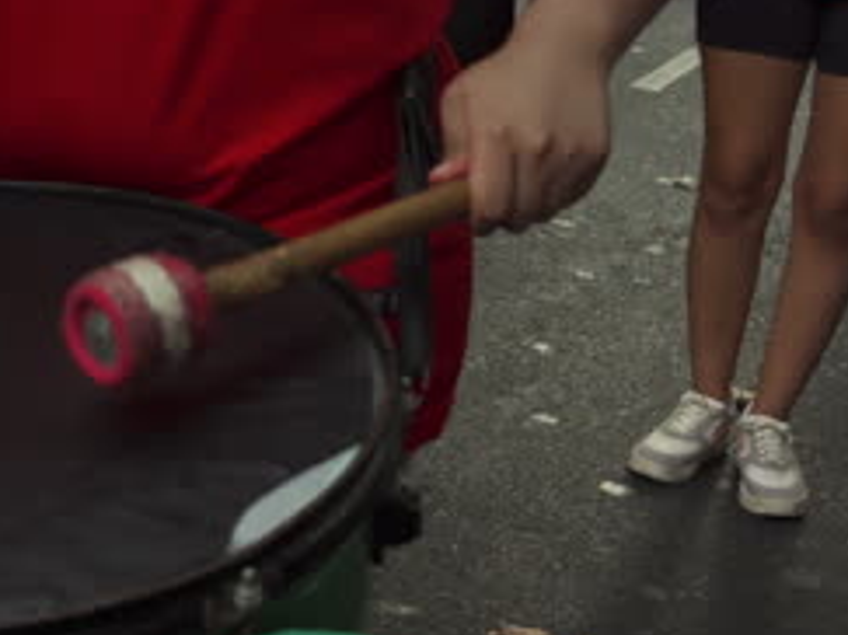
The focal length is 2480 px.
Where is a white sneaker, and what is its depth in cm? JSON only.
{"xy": [682, 441], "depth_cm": 317.0}
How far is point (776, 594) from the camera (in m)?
2.87
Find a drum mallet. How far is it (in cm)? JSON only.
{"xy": [193, 298], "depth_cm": 142.1}
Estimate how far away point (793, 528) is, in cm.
302.8
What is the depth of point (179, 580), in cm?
131.7
